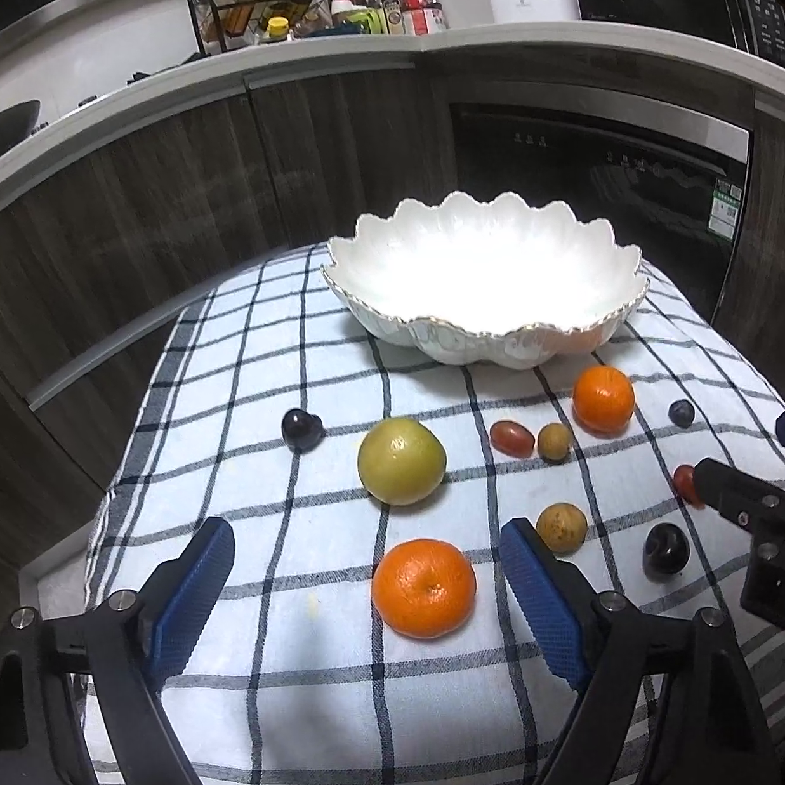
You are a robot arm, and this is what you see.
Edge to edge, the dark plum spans 3.0 centimetres.
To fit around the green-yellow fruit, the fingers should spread 4.6 centimetres.
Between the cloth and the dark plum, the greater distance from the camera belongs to the dark plum.
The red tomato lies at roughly 22.6 centimetres from the camera.
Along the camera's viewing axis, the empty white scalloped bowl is 36.4 centimetres out.
